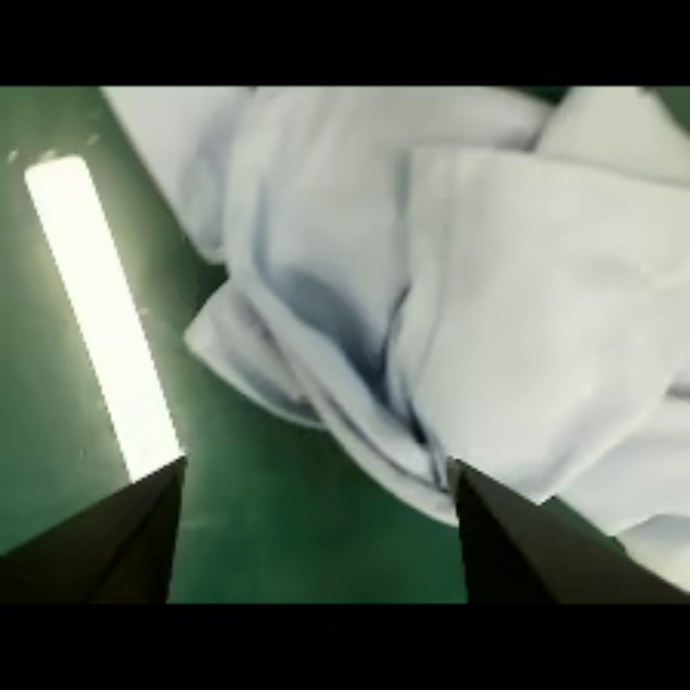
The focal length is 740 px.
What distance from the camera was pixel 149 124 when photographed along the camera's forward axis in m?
0.303

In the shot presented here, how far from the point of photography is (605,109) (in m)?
0.322

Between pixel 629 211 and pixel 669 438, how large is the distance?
11.3cm

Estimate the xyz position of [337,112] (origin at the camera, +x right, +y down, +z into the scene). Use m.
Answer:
(0.007, -0.104, 0.315)

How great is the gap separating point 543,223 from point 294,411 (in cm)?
13.8

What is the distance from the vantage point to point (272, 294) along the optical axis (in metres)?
0.316

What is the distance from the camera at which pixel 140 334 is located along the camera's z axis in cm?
32.6

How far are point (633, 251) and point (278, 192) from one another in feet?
0.528

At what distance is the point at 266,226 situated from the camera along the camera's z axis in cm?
32.0

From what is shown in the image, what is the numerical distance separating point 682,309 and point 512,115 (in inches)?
4.69

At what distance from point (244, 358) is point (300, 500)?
0.078 meters

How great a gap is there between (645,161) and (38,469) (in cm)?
30.5

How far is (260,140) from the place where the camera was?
1.011 ft

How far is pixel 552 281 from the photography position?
32.9 cm

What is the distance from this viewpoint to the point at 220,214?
31.7cm

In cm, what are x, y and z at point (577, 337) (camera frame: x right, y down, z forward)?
(11.6, -0.9, 33.6)

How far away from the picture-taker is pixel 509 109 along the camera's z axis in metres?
0.321

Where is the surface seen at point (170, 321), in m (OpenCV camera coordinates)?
(-0.067, -0.016, 0.328)
